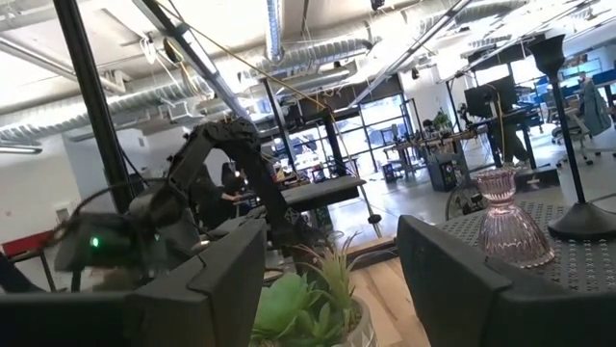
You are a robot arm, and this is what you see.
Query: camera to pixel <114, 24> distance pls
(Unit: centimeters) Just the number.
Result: 326.5
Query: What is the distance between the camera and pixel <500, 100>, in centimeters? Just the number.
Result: 408.3
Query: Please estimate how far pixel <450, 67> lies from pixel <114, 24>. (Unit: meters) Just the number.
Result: 4.910
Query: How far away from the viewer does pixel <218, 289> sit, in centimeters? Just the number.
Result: 6.1
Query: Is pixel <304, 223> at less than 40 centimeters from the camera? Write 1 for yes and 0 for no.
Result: 0
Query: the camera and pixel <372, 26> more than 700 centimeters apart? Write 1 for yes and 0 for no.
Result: 0
